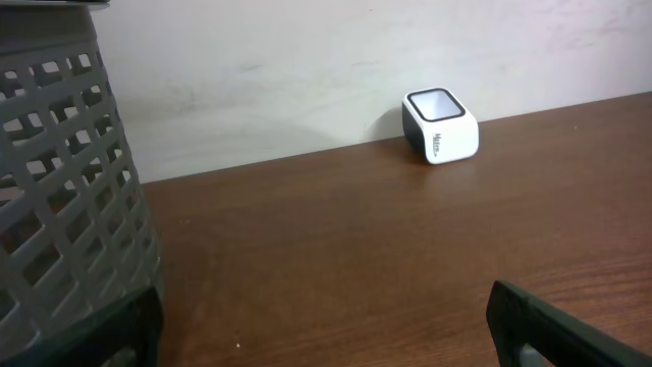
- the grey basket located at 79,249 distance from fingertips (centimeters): 21
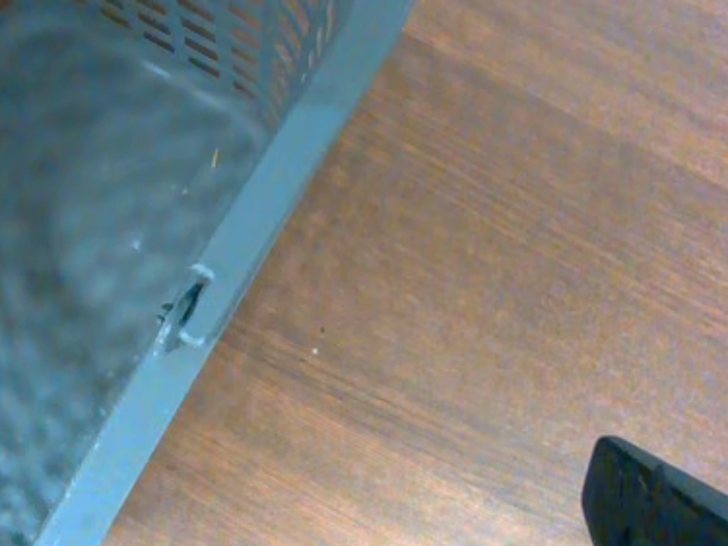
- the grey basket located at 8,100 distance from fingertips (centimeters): 43
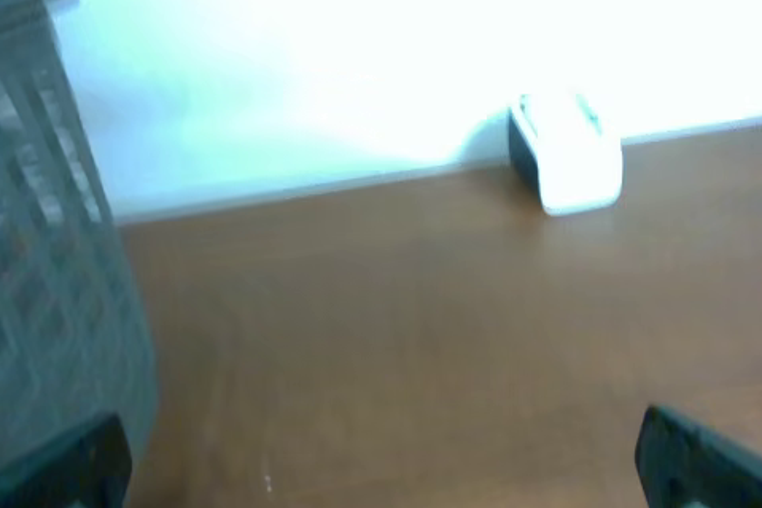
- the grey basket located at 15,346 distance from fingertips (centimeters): 19
